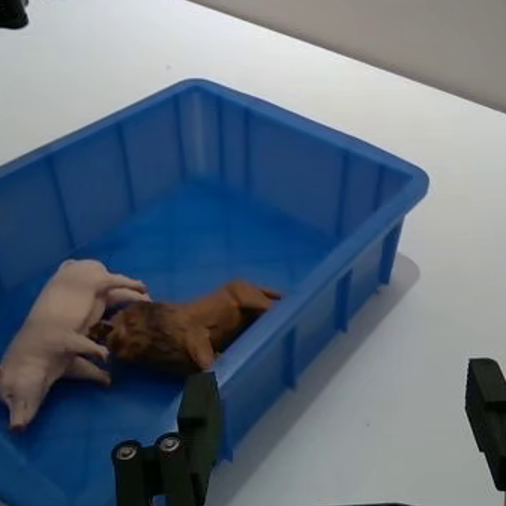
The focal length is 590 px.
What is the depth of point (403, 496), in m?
0.263
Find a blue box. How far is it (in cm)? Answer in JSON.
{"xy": [203, 186], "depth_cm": 41.1}
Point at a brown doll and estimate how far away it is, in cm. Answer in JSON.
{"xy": [167, 337], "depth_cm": 27.6}
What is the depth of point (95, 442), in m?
0.268
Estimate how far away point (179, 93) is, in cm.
37.8
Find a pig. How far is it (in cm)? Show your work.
Pixel: (50, 350)
Endpoints: (9, 411), (126, 276)
Size in the image = √((126 − 9)² + (411 − 276)²) = 179 px
Real size ≈ 8.3 cm
Distance from the camera = focal length × real size / size in the image = 590 × 8.3 / 179 = 27.4 cm
